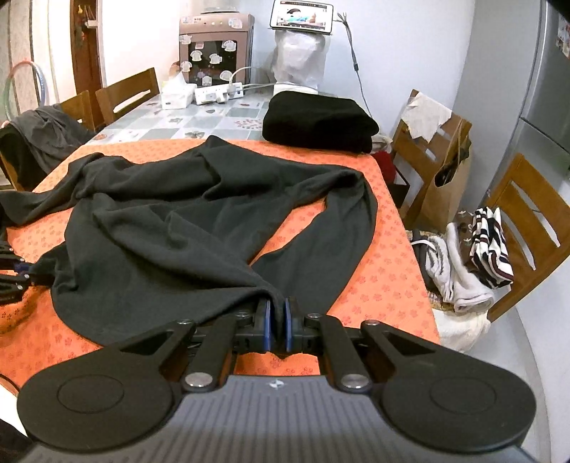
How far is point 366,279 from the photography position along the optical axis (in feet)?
1.073

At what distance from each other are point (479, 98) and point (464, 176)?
45.4cm

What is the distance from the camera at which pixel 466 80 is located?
2.972 feet

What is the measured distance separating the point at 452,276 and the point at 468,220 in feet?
0.608

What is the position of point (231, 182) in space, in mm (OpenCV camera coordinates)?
(-69, -85, 381)

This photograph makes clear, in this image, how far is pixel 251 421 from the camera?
0.147ft

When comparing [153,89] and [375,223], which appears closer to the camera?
[375,223]

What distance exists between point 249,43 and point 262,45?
0.191 meters

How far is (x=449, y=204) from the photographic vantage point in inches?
32.25

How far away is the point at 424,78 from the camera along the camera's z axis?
39.44 inches

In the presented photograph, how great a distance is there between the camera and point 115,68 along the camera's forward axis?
97.9 cm

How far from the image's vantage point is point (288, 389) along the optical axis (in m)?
0.055

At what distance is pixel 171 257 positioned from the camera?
0.815 feet

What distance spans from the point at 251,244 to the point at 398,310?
206 millimetres

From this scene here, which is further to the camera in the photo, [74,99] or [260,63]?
[260,63]

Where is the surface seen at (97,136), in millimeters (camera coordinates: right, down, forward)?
(-549, -312, 619)

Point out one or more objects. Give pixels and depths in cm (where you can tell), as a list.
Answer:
- dark garment (200, 221)
- orange cloth (385, 271): 33.9 cm

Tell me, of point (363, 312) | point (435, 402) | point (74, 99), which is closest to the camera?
point (435, 402)
